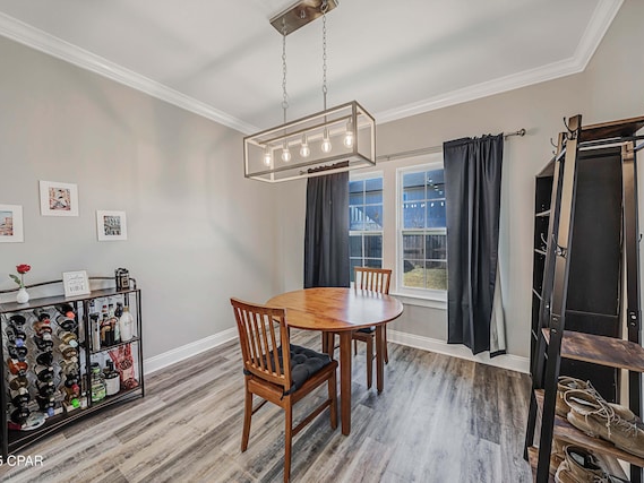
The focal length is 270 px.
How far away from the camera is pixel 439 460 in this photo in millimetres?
1644

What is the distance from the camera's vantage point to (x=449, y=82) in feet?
8.79

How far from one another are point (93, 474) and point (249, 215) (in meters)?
2.86

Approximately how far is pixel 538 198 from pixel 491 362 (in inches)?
67.2

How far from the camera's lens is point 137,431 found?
194 centimetres

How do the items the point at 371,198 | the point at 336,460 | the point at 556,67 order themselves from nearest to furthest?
the point at 336,460
the point at 556,67
the point at 371,198

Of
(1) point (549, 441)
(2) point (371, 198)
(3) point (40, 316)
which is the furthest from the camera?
(2) point (371, 198)

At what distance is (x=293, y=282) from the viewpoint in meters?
4.29

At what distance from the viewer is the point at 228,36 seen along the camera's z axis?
2.08m

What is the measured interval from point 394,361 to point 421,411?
81 centimetres

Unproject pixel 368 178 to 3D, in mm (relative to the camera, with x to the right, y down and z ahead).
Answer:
(634, -865, 3618)

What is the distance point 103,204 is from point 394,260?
3.12 metres

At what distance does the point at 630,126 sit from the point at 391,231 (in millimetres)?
2262

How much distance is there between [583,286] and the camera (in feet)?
5.81

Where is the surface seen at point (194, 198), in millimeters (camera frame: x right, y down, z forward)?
(-1500, -506, 3135)

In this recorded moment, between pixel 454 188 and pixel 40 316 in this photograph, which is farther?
pixel 454 188

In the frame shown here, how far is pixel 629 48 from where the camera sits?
162cm

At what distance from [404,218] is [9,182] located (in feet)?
11.9

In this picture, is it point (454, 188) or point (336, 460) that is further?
point (454, 188)

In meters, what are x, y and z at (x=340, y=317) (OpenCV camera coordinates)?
(0.13, 0.54, 1.91)

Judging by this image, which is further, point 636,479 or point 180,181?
point 180,181

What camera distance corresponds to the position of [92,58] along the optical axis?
2292mm

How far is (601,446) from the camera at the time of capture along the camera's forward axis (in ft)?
3.31
